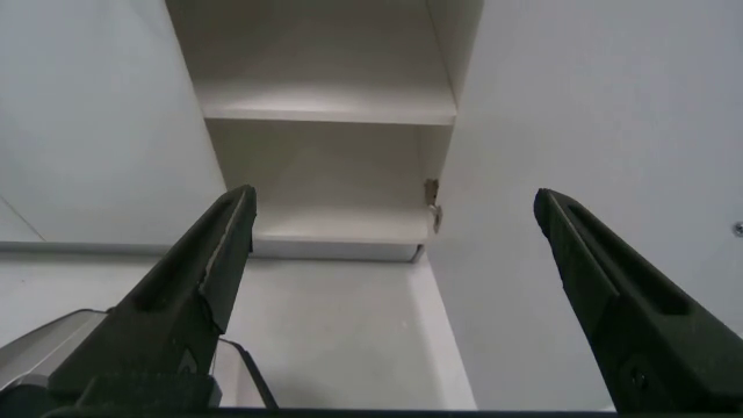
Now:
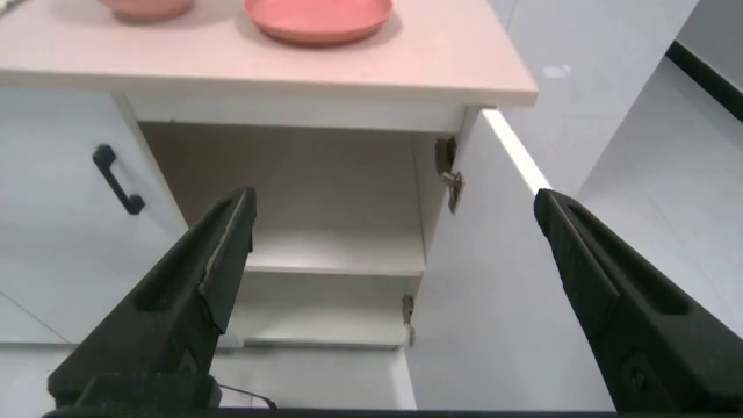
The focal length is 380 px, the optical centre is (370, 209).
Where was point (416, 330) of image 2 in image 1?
[443, 208]
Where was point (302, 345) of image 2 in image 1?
[311, 256]
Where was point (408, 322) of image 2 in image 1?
[432, 203]
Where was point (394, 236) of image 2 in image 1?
[420, 87]
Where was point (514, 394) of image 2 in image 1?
[622, 100]
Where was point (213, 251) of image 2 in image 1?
on the gripper
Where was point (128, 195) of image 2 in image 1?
out of view
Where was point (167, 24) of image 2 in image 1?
out of view
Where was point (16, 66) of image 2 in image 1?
out of view
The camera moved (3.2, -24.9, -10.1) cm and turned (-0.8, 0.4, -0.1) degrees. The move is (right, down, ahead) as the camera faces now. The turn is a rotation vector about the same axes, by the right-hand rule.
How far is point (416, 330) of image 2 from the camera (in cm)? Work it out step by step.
Match in image 1: (443, 208)
Lens distortion: small
With the camera's turn undone = (443, 208) rotated by (0.8, -0.4, 0.1) degrees = (440, 203)
Parallax in y = 203 − 330 = -127 px
Pixels from centre = 203 − 209 = -6 px
Depth = (focal length × move down − pixels from centre × move ahead) / parallax = (380 × (-24.9) − (-6) × (-10.1)) / (-127) = (-9462 − 60.6) / (-127) = -9522.6 / (-127) = 75.0 cm
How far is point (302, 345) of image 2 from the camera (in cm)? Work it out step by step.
Match in image 1: (311, 256)
Lens distortion: small
With the camera's turn undone = (311, 256) rotated by (0.8, -0.4, 0.1) degrees = (308, 251)
Parallax in y = 251 − 345 = -94 px
Pixels from centre = 251 − 209 = 42 px
Depth = (focal length × move down − pixels from centre × move ahead) / parallax = (380 × (-24.9) − 42 × (-10.1)) / (-94) = (-9462 − (-424.2)) / (-94) = -9037.8 / (-94) = 96.1 cm
